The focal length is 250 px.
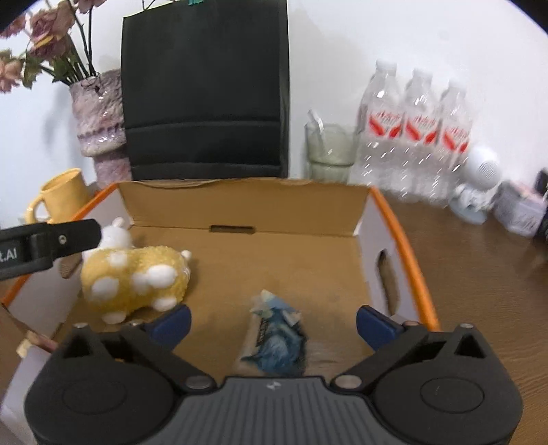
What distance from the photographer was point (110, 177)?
396 mm

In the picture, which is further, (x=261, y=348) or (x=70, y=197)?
(x=70, y=197)

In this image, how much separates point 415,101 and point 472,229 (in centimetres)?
23.2

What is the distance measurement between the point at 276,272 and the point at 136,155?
301mm

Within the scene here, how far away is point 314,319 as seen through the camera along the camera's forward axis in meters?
0.219

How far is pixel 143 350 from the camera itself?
0.219ft

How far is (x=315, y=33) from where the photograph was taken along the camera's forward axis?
0.296 meters

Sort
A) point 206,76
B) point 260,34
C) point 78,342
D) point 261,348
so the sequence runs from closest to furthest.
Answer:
point 78,342
point 261,348
point 260,34
point 206,76

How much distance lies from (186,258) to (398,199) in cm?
35.6

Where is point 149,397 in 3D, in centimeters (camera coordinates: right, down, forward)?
(-2.9, 3.5, 4.6)

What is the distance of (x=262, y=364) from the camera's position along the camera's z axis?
0.515ft

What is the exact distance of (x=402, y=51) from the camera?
0.282 metres

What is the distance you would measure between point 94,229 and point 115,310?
0.087m

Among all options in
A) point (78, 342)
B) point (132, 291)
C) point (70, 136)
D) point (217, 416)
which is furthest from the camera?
point (70, 136)

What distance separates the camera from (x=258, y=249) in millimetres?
294

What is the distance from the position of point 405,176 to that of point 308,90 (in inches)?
8.54

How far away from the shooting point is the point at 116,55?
0.335 metres

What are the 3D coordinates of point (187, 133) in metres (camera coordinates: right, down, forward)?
(-0.126, -0.163, 0.325)

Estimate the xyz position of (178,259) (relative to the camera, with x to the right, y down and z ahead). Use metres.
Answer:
(-0.083, 0.011, 0.209)

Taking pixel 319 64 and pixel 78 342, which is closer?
pixel 78 342

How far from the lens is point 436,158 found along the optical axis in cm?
33.8

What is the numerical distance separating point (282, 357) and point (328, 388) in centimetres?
11.1

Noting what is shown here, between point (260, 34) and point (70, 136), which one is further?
point (70, 136)
